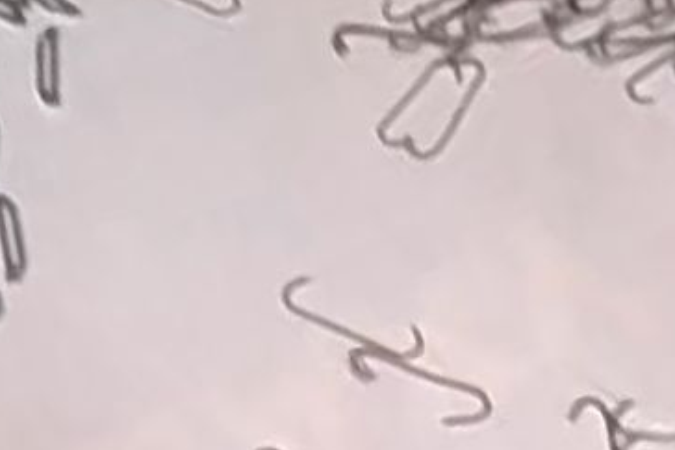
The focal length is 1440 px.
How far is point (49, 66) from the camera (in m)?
0.466
